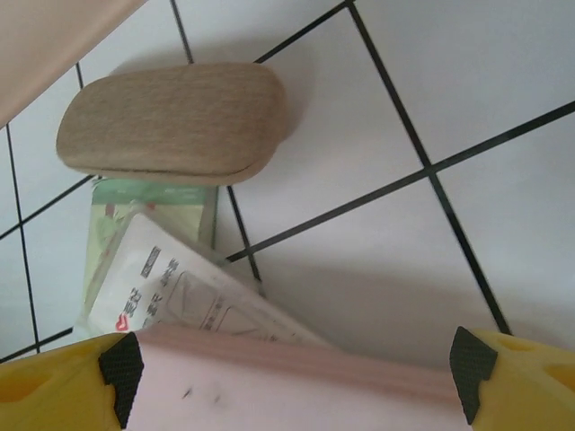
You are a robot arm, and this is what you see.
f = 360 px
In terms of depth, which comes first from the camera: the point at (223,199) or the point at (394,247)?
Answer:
point at (394,247)
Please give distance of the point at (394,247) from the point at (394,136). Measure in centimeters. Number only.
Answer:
5.2
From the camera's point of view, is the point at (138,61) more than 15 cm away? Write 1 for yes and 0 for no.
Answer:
1
